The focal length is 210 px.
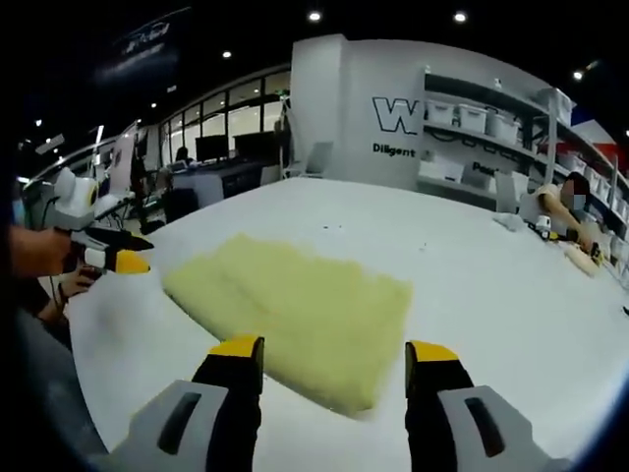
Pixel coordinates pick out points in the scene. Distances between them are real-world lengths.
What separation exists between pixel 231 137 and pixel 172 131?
2925 mm

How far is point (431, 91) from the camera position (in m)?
1.704

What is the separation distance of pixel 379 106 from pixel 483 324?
2645 millimetres

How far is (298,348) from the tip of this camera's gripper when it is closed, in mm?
88

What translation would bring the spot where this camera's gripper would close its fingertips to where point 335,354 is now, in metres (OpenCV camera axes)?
(-0.001, 0.051, 0.058)

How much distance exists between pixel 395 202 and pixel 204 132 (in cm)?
504.0

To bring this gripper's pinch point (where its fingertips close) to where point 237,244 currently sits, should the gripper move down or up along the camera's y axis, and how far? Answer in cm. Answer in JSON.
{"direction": "up", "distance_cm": 5.9}

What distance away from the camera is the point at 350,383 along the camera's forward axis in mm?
154

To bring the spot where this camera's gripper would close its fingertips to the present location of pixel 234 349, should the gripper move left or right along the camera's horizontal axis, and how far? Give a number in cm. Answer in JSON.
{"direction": "left", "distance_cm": 5.5}

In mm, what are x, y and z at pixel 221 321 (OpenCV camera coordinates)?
(-123, 88, 213)

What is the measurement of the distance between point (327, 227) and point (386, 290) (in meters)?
0.250

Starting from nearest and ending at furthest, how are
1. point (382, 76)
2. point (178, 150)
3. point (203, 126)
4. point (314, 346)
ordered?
point (314, 346), point (382, 76), point (178, 150), point (203, 126)

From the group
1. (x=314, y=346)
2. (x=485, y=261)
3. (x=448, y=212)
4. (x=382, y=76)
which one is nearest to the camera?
(x=314, y=346)

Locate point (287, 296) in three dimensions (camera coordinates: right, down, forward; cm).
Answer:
(-5.1, 6.7, 26.8)

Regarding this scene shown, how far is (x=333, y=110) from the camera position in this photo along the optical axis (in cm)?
207.3

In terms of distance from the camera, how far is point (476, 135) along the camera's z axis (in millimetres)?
1307

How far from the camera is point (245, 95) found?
3.043 m

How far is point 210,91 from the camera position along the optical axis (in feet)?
9.965

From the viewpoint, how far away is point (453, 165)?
173.0 cm

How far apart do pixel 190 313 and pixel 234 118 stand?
14.599 feet

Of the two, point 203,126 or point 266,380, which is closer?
point 266,380

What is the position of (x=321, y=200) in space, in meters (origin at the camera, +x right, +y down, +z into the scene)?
(-0.013, -0.160, 0.705)

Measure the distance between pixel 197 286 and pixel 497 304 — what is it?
479 mm

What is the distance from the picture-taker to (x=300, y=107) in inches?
85.25

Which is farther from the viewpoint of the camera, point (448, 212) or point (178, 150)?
point (178, 150)

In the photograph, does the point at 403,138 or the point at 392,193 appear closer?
the point at 392,193

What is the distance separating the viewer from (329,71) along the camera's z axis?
6.068ft
